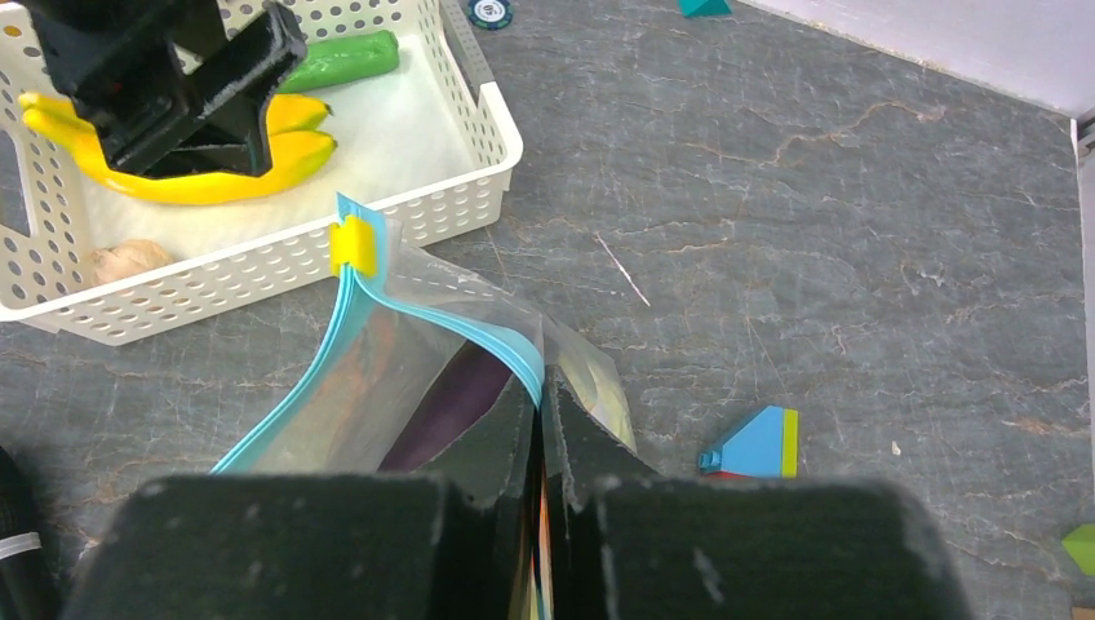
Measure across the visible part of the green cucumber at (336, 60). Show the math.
Physical size ≈ 3.2 cm
Edge pixels: (333, 39), (341, 83)
Size in the image = √((341 − 333)² + (83 − 39)²) = 45 px
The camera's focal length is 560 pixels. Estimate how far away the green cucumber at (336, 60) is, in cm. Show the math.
Depth = focal length × physical size / size in the image = 560 × 3.2 / 45 = 39.8 cm
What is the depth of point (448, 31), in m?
0.382
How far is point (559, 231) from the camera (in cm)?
41.9
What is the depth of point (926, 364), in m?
0.416
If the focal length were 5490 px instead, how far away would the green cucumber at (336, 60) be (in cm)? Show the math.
Depth = focal length × physical size / size in the image = 5490 × 3.2 / 45 = 390.4 cm
